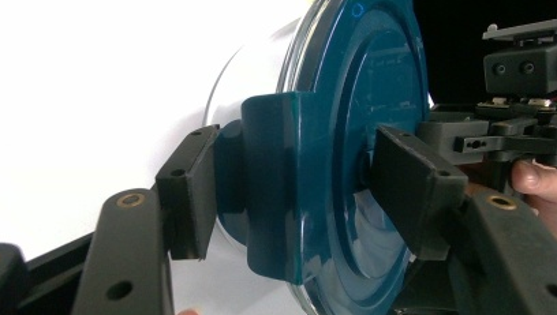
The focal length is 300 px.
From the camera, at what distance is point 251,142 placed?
87 millimetres

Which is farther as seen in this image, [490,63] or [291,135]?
[490,63]

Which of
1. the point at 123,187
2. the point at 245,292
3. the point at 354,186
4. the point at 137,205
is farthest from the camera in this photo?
the point at 245,292

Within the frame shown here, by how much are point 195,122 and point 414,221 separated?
0.126m

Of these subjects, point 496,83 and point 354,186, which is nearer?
point 354,186

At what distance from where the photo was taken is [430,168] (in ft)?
0.242

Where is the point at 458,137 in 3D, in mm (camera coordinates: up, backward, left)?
(11, -158, -96)

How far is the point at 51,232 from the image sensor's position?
10.7 centimetres

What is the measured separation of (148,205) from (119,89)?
0.312 feet

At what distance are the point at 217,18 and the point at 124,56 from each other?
0.080 meters

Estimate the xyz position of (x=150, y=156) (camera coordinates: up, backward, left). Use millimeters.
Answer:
(1, -142, 61)

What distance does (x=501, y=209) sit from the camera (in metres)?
0.062

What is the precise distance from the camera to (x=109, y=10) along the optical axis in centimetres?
14.9

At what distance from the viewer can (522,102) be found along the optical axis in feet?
0.674

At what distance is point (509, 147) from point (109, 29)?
0.719 ft

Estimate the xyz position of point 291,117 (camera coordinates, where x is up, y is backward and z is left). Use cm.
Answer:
(1.0, -7.8, -0.3)

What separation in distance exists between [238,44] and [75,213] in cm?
14.8

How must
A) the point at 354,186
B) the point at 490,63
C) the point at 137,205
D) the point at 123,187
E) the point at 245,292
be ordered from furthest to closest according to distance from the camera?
the point at 490,63 > the point at 245,292 > the point at 123,187 > the point at 354,186 > the point at 137,205

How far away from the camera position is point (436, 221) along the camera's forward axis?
0.243ft

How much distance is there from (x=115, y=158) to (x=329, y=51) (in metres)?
0.102

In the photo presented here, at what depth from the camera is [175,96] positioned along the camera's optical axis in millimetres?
162

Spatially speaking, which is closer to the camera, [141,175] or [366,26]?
[366,26]

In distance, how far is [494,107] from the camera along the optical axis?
0.214 metres
